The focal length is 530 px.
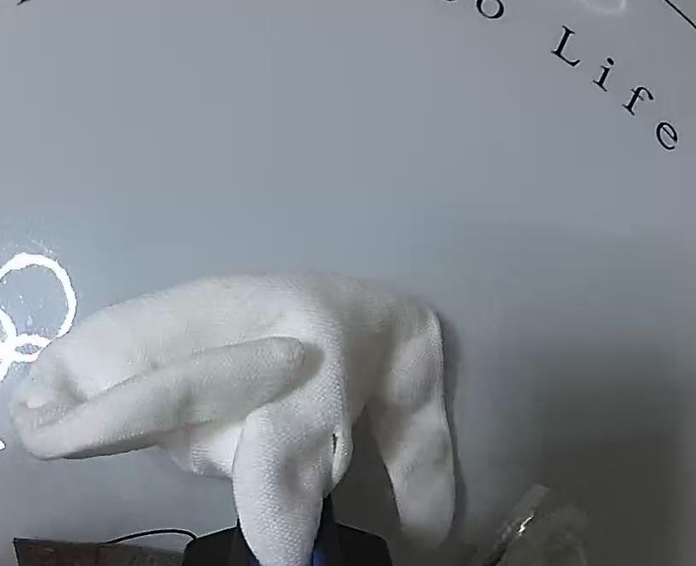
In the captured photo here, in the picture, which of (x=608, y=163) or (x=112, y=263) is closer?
(x=112, y=263)

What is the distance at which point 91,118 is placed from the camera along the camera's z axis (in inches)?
5.09

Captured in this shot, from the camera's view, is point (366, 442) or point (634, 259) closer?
point (366, 442)

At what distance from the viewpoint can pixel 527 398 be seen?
0.126 metres

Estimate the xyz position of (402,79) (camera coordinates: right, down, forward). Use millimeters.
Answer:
(16, -57, 140)

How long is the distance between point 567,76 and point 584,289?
0.068 metres

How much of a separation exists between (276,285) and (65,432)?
49mm

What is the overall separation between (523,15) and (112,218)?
139 millimetres

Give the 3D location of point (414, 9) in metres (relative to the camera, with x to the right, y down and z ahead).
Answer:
(0.022, -0.084, 0.146)

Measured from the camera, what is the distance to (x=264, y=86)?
13.6 cm

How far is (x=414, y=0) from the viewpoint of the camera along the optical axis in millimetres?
147

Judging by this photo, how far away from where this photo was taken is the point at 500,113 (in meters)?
0.141

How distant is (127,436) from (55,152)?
0.287 feet

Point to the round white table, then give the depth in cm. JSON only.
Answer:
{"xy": [287, 127], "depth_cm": 13.4}

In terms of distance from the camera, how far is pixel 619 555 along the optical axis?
4.76 inches

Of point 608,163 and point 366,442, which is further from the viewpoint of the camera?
point 608,163

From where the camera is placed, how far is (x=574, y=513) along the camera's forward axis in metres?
0.122

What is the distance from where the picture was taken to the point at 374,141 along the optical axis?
0.135 metres

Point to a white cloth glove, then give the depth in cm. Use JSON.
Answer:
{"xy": [252, 349], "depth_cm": 9.2}
